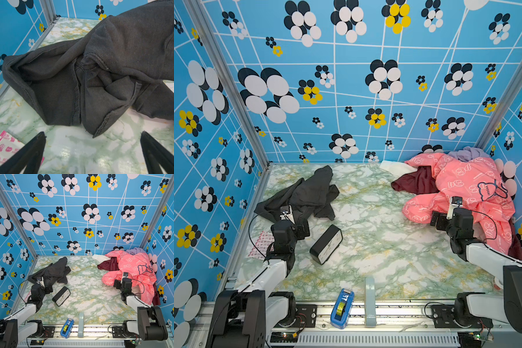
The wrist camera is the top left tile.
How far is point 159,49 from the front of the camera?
0.155 m

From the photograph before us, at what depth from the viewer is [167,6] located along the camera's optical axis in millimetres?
154

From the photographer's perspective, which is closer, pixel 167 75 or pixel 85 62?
pixel 85 62

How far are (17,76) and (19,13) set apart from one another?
0.252 metres

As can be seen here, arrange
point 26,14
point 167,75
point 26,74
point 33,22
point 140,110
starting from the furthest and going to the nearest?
point 33,22, point 26,14, point 26,74, point 140,110, point 167,75

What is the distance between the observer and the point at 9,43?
297mm

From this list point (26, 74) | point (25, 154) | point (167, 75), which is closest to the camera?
point (25, 154)

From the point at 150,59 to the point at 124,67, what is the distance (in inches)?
2.00

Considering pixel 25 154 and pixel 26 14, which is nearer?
pixel 25 154

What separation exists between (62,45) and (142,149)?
0.216 m

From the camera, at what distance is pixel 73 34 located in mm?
340

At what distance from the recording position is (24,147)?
76 mm

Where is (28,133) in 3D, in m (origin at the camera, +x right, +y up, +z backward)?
(-0.103, -0.076, -0.183)

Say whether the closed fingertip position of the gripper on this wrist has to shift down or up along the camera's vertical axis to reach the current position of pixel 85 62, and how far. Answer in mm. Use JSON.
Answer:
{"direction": "up", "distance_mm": 77}

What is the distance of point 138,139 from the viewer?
6.67 inches

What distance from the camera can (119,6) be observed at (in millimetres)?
371

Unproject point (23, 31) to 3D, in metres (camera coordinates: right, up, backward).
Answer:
(-0.217, 0.177, -0.333)

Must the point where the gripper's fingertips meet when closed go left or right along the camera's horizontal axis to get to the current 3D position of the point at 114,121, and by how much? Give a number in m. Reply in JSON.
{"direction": "right", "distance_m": 0.042}

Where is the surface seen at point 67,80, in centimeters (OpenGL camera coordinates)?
(-4.2, 1.5, -21.7)

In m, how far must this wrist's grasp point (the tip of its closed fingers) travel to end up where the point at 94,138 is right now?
0.086

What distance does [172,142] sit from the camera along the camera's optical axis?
164 millimetres

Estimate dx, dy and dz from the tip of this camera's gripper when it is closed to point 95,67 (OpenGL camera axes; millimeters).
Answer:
(9, 72, -42)

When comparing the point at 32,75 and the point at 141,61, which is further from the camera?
the point at 32,75

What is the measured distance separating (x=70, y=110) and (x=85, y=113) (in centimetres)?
4.2

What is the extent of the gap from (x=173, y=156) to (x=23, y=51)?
429 millimetres

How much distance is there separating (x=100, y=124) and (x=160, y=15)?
7.77 inches

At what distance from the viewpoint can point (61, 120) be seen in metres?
0.186
